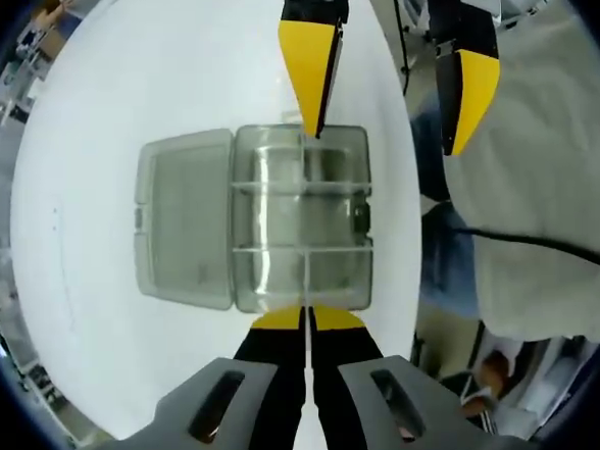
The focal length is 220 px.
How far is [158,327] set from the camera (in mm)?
212

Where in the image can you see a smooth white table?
(120,98)

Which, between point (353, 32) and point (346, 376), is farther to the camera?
point (353, 32)

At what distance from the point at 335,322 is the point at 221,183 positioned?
167mm

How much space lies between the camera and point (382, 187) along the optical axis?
0.731 feet

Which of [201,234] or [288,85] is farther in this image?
[288,85]

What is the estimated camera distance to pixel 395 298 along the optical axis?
223 millimetres

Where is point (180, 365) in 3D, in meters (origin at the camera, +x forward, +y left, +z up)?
(0.213, 0.161, -0.192)

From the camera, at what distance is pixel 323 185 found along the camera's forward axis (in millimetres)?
171

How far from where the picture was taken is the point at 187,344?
214 millimetres

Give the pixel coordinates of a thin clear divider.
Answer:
(305,282)

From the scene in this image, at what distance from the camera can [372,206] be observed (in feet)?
0.729

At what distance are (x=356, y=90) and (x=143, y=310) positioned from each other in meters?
0.390

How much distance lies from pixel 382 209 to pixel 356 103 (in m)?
0.129

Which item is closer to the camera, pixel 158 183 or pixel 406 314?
pixel 158 183

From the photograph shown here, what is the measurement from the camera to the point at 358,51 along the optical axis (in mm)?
223

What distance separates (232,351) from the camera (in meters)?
0.216

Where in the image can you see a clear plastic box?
[302,231]

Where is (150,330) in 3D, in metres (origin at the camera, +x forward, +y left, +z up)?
(0.211, 0.197, -0.143)

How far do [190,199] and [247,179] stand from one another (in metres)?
0.064
